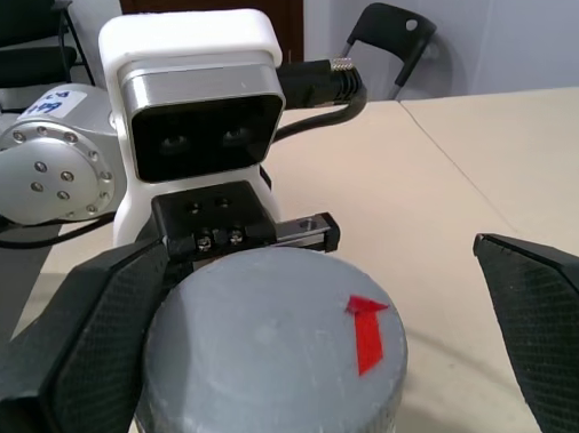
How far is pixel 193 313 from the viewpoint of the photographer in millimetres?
84

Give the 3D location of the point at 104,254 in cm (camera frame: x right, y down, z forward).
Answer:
(-3.3, 0.7, 7.9)

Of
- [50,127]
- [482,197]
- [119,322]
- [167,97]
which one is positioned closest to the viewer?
[119,322]

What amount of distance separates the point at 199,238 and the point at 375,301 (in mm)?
72

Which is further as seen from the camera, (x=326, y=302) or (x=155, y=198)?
(x=155, y=198)

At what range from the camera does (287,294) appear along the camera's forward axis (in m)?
0.09

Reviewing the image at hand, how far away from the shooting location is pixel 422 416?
26.3 centimetres

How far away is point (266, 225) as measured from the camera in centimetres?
14.9

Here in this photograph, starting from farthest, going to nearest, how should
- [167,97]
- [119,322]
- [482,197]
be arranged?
[482,197], [167,97], [119,322]

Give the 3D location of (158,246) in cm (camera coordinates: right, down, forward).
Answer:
(-2.6, 0.6, 8.9)

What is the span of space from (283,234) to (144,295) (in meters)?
0.08

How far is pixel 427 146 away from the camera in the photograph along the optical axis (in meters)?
0.54

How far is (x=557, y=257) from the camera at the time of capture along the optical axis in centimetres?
7.8

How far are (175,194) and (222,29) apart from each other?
5.8 centimetres

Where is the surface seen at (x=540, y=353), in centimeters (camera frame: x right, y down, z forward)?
(4.3, 2.4, 7.7)

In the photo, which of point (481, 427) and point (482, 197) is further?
point (482, 197)

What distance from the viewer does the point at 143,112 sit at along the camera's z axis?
11.2cm

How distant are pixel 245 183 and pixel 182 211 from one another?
25mm

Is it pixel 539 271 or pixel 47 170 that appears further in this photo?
pixel 47 170

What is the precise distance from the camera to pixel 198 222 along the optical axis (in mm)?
145

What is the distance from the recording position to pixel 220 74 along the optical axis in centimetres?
11.6

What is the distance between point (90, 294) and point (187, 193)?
0.09 meters

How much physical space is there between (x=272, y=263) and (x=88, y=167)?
151mm
